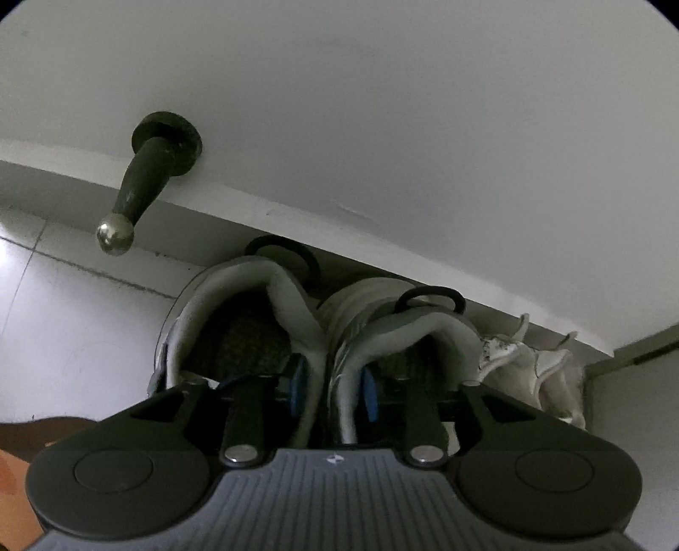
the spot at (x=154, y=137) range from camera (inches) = 4.3
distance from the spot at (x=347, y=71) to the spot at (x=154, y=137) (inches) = 3.5
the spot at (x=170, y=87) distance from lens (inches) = 3.5
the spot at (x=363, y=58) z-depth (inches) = 3.1
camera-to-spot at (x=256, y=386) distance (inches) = 3.3
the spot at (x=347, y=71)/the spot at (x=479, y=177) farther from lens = spot at (x=479, y=177)
